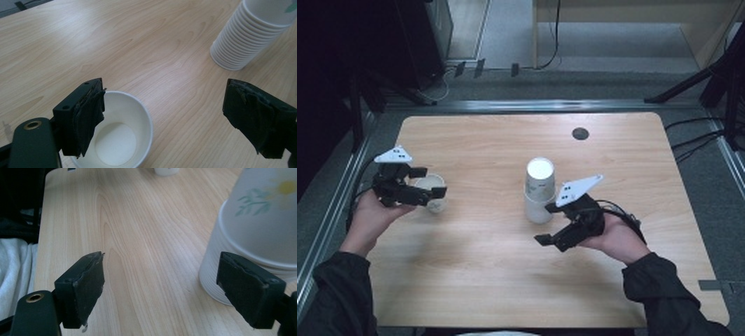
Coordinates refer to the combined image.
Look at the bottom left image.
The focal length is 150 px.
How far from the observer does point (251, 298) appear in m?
0.069

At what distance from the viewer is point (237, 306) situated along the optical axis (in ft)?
0.258

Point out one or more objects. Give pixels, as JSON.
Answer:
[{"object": "single cup", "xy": [167, 170]}]

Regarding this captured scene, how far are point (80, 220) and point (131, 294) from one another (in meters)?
0.178

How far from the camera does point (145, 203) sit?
0.282 m

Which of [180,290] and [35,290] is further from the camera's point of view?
[35,290]

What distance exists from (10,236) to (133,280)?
0.240m

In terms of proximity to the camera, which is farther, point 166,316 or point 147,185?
point 147,185

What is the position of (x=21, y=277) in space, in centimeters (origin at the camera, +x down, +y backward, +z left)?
(3.8, -22.4, 18.8)

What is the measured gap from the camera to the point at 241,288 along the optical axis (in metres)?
0.075

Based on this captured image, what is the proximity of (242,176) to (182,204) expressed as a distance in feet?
0.611

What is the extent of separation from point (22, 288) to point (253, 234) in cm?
28.2

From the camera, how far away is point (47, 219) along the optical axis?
298 mm

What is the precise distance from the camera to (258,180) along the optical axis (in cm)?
7.1

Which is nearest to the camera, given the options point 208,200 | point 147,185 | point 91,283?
point 91,283

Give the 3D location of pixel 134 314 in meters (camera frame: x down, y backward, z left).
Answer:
(0.075, -0.182, 0.017)

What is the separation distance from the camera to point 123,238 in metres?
0.246

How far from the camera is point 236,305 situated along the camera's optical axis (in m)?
0.080
